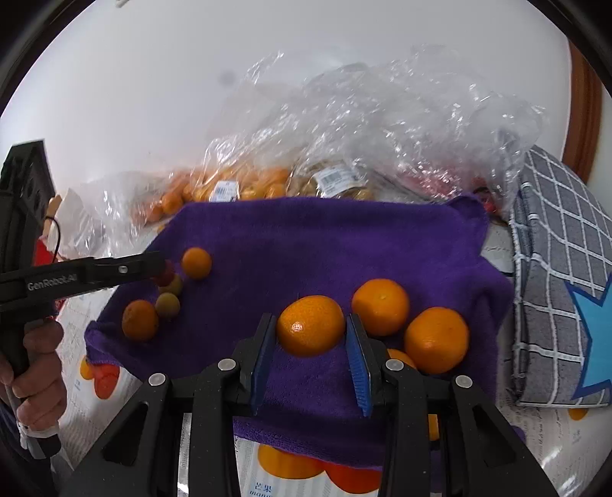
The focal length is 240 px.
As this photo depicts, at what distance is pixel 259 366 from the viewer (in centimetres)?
8.0

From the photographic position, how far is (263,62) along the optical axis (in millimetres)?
258

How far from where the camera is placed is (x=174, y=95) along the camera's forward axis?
298mm

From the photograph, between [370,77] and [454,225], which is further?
[370,77]

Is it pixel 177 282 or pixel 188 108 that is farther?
pixel 188 108

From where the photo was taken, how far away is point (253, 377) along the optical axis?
7.4 centimetres

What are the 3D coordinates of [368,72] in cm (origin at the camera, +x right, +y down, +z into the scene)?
(8.0, -25.3, 23.9)

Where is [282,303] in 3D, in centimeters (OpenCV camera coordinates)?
(-2.2, 3.7, 19.2)

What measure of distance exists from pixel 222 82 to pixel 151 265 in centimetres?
32.6

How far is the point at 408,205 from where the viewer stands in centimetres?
20.7

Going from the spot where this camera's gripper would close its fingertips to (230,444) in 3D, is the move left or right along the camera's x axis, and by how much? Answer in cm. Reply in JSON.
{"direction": "left", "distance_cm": 2.3}

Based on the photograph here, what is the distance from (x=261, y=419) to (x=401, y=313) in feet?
0.379

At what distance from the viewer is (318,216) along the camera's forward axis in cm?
23.7

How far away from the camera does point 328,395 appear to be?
0.440 ft

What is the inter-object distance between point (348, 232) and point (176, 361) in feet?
0.655

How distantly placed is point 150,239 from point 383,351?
0.363 m

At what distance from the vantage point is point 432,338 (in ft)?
0.386

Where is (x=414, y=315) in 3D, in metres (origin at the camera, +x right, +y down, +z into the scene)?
(0.078, 0.042, 0.161)

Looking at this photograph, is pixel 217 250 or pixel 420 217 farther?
pixel 217 250

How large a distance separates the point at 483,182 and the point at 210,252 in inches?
12.32

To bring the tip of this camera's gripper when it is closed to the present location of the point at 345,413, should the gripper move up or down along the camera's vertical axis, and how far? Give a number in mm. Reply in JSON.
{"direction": "down", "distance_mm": 59}

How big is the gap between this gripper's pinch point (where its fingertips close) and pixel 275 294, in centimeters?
7.6

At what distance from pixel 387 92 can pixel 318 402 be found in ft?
1.016

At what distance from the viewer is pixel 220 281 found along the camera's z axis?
220 millimetres

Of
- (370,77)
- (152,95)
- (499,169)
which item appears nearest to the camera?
(499,169)

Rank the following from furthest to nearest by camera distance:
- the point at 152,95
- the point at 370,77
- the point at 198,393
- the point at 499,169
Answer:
the point at 152,95
the point at 370,77
the point at 499,169
the point at 198,393

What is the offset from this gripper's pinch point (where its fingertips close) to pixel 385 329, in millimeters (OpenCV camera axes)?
(48, 9, 13)
